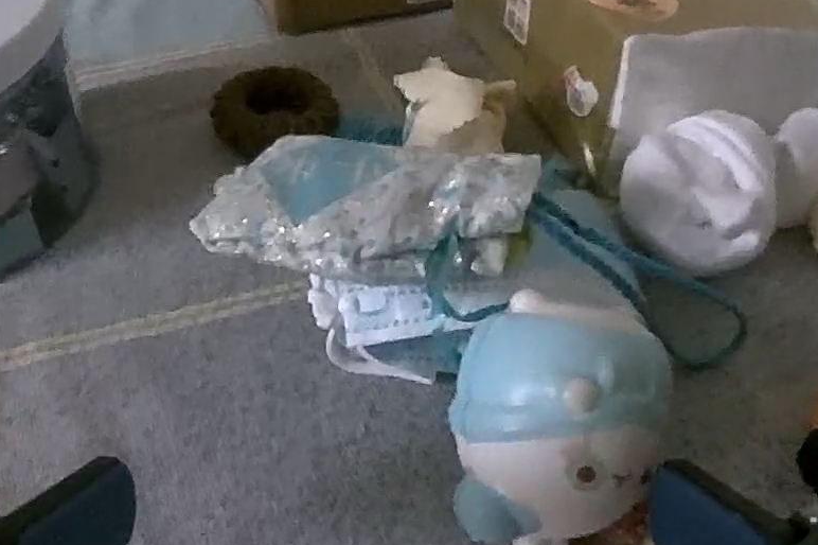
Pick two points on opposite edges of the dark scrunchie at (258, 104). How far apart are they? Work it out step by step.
Real size ≈ 4.3 cm
Edges: (213, 127), (329, 88)
Apparent size = √((329 - 213)² + (127 - 88)²) = 122 px
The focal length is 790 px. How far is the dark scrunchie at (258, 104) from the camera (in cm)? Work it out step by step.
Depth = focal length · real size / apparent size = 790 · 4.3 / 122 = 27.8 cm
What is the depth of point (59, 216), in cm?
23.8
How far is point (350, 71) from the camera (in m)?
0.308
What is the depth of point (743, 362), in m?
0.199
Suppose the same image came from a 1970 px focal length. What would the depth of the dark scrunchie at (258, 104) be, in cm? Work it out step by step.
Depth = focal length · real size / apparent size = 1970 · 4.3 / 122 = 69.4 cm
